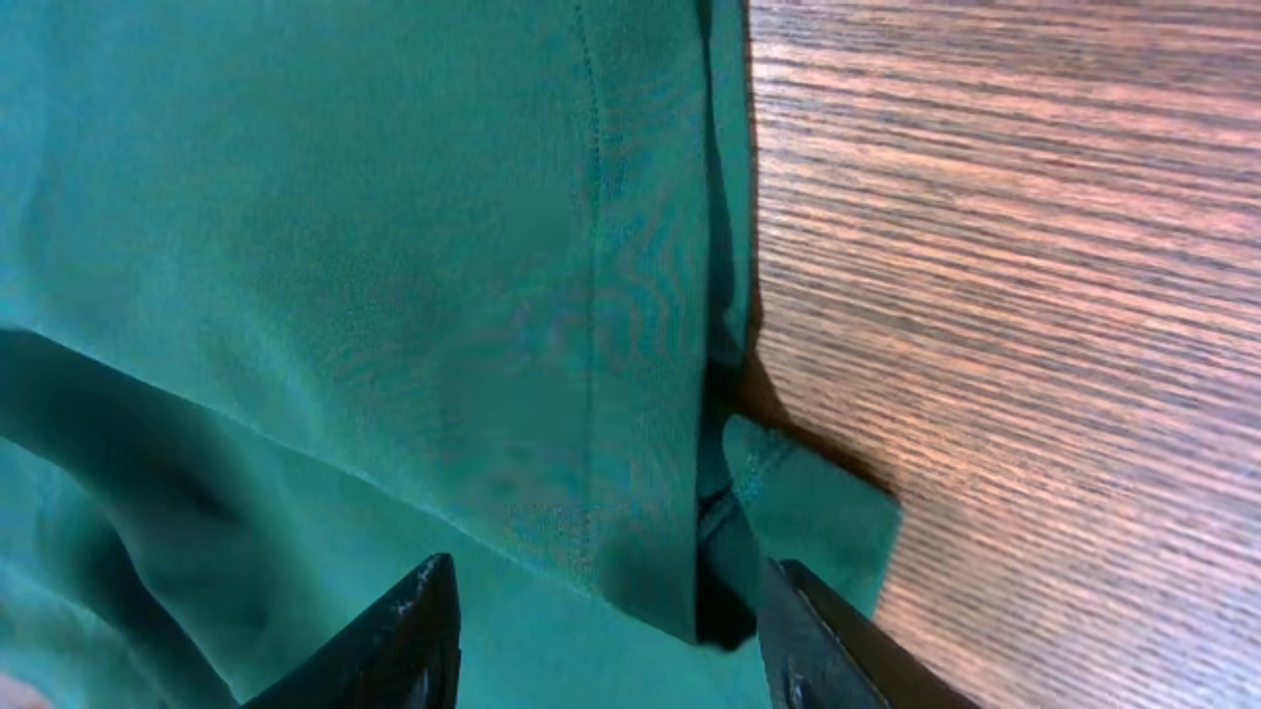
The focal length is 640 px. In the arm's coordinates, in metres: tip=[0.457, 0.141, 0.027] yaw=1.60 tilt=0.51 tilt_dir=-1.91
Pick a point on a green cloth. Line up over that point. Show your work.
Green cloth: at (375, 209)
Spot straight below the gripper: (672, 531)
Offset right in the picture ≈ -0.067 m
Offset up in the picture ≈ 0.053 m
Picture right, in the arm's axes = (cos(yaw), sin(yaw)) = (cos(1.60), sin(1.60)) = (-0.029, 1.000)
Picture up, in the arm's axes = (-sin(yaw), cos(yaw)) = (-1.000, -0.029)
Move = offset right × picture right + offset up × picture up = -0.067 × (-0.029, 1.000) + 0.053 × (-1.000, -0.029) = (-0.051, -0.069) m
Goal = tip + move = (0.457, 0.141) + (-0.051, -0.069) = (0.406, 0.072) m
Length of the move = √((-0.051)² + (-0.069)²) = 0.086 m
Lined up before moving (within 0.02 m)? 0.086 ≥ 0.02, so no
